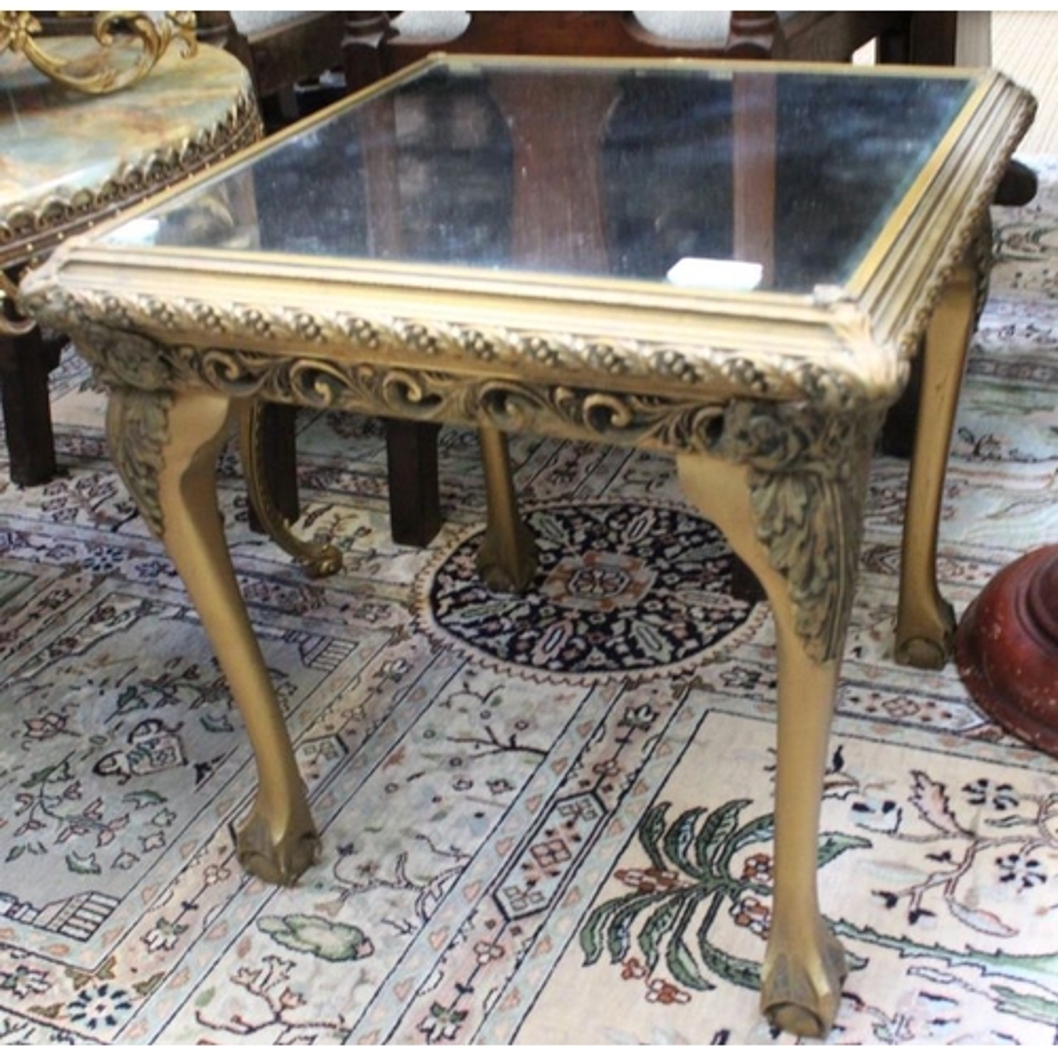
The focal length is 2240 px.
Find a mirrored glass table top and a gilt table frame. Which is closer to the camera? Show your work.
Mirrored glass table top: at (587, 172), depth ≈ 142.2 cm
Gilt table frame: at (574, 379), depth ≈ 121.4 cm
Comparison: 121.4 < 142.2
Closer to the camera: gilt table frame
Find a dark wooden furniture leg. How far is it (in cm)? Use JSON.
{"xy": [413, 481], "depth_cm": 194.2}
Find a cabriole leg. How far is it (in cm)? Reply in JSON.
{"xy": [798, 769], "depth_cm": 131.4}
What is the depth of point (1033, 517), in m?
1.953
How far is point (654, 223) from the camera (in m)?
1.318
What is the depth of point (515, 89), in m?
1.622
